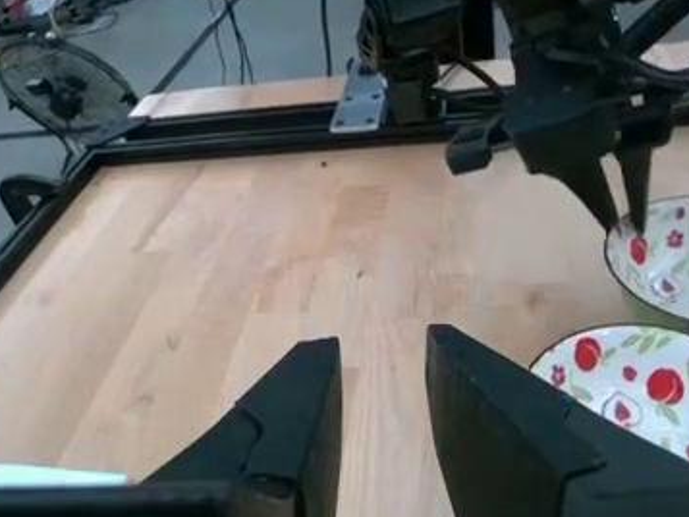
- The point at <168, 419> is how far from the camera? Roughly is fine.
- About 17 in
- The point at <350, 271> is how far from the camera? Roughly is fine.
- About 20 in
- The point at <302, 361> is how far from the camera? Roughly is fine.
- About 4 in
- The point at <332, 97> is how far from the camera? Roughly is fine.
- About 29 in
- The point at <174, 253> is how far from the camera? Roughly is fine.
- About 22 in
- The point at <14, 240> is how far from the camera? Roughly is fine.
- About 24 in
